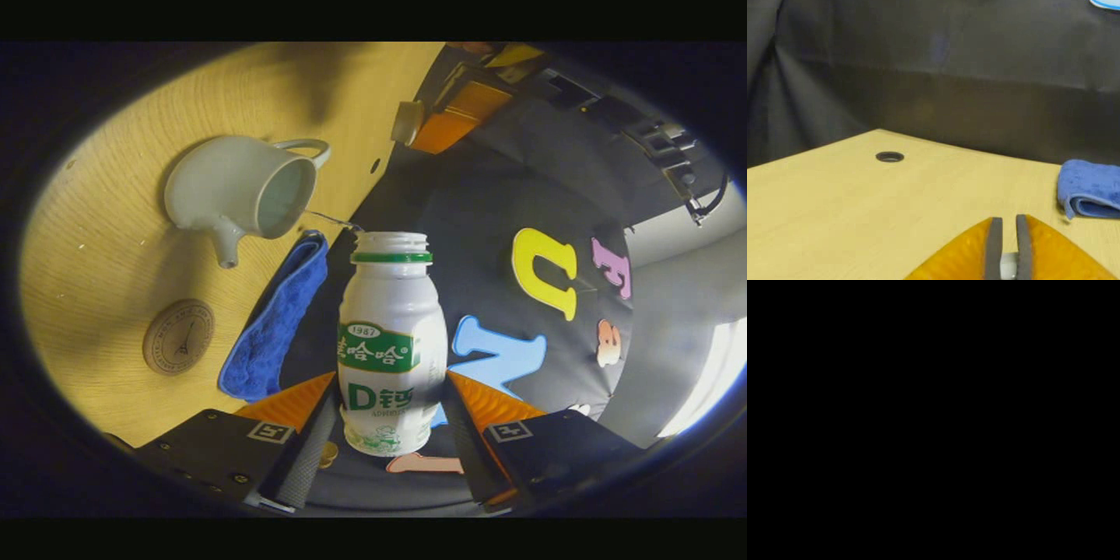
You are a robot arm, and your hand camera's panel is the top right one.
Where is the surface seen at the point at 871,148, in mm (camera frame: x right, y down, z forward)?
(-150, 27, 641)

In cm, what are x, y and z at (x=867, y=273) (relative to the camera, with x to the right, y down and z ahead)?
(-8.0, 15.9, 24.9)

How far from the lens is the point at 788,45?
2.394 ft

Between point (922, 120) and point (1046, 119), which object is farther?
point (922, 120)

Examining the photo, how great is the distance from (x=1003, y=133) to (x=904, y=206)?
341 mm

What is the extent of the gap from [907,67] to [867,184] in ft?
1.23

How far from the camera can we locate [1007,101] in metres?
0.60

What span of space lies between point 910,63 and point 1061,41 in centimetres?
37.9

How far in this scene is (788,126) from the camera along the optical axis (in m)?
0.78

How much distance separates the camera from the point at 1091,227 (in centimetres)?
33.3

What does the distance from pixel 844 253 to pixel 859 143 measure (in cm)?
42.2

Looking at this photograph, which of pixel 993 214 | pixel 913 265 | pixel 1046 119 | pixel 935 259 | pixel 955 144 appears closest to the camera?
pixel 935 259

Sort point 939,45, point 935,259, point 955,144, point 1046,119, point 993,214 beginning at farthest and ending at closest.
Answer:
point 955,144 > point 939,45 > point 1046,119 > point 993,214 > point 935,259

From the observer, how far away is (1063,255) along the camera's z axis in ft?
0.31

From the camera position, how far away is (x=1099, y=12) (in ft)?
1.48

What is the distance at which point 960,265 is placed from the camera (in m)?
0.10

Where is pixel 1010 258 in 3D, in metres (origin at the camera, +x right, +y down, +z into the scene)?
(0.028, 0.058, 0.102)

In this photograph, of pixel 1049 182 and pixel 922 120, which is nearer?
pixel 1049 182

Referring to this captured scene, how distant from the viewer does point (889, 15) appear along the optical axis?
65.6 cm

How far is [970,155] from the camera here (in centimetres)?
65.0

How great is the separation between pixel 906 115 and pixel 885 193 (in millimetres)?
350

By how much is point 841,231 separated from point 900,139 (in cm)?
43.9

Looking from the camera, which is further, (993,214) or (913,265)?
(993,214)
